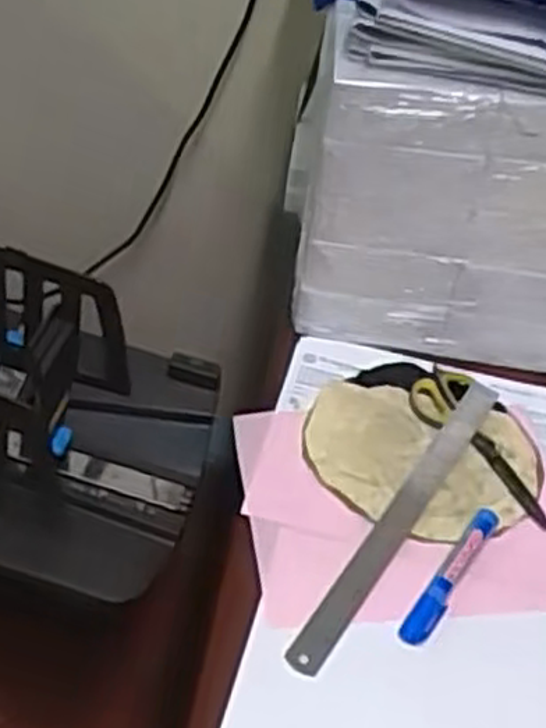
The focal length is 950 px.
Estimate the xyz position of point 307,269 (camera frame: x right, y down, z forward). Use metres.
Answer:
(0.032, -0.089, 0.884)

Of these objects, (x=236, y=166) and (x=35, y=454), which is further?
(x=236, y=166)

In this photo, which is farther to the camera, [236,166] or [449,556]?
[236,166]

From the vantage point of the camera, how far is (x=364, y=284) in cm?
87.7

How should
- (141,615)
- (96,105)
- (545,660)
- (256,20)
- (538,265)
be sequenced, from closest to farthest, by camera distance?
1. (545,660)
2. (538,265)
3. (141,615)
4. (256,20)
5. (96,105)

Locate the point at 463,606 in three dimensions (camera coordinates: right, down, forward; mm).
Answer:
(139, 177, 723)

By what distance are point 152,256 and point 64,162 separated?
0.202m

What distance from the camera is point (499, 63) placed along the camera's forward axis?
0.734 meters

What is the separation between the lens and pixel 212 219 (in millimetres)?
1433

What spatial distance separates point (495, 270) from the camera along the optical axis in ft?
2.796

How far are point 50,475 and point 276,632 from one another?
0.609 meters

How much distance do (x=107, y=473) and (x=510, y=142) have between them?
2.328 feet

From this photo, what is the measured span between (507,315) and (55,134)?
801mm

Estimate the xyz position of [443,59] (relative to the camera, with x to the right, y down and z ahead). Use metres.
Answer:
(0.136, -0.243, 0.743)

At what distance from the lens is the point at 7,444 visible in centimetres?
122.9

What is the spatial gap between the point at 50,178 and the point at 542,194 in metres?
0.831

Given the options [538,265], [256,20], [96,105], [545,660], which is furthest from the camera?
[96,105]

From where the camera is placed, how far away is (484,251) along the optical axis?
0.840 metres

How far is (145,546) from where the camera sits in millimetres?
1196

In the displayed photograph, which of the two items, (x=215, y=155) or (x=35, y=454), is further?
(x=215, y=155)

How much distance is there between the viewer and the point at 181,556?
1182 millimetres

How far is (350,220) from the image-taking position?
2.769ft

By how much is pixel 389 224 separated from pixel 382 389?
0.149 meters
